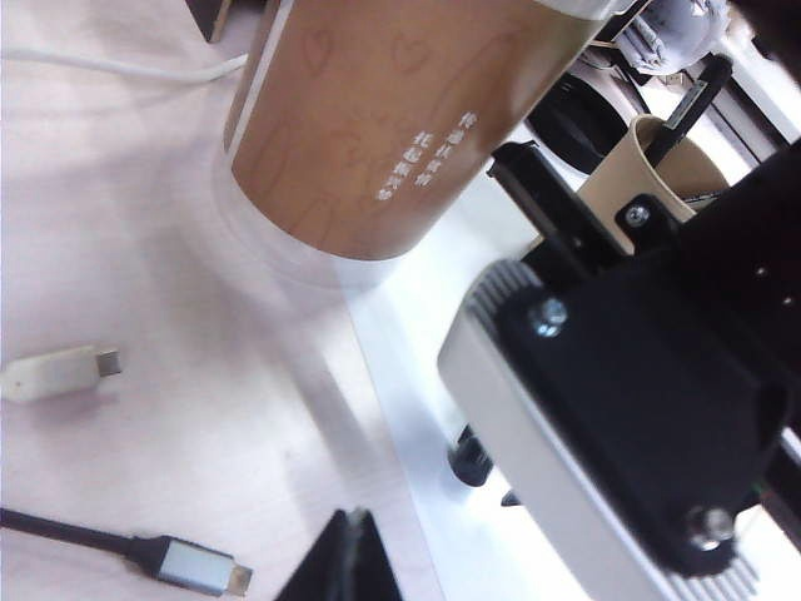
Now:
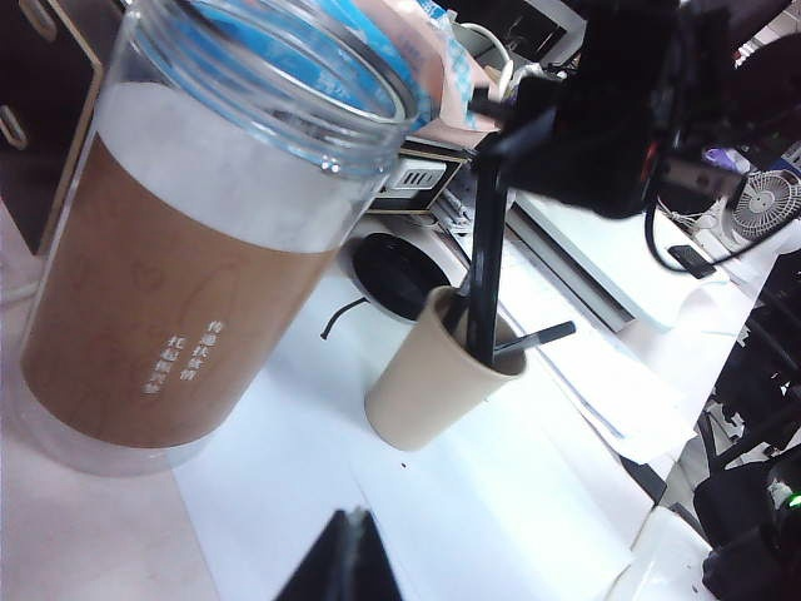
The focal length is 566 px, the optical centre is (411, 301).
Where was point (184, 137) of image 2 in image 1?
out of view
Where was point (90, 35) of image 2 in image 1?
out of view
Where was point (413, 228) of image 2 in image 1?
[589, 70]
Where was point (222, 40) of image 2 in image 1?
out of view
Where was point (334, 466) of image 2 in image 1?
hidden
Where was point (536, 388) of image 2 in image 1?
hidden
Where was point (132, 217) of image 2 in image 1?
out of view
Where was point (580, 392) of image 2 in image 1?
hidden
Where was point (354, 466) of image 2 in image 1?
hidden
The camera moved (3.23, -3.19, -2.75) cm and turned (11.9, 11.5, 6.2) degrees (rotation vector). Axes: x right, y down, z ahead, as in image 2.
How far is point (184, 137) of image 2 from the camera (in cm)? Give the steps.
Same point in image 1: out of view, so can't triangulate
Estimated depth ≈ 16.5 cm
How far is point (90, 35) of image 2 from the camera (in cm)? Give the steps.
Same point in image 1: out of view, so can't triangulate
Estimated depth ≈ 27.4 cm
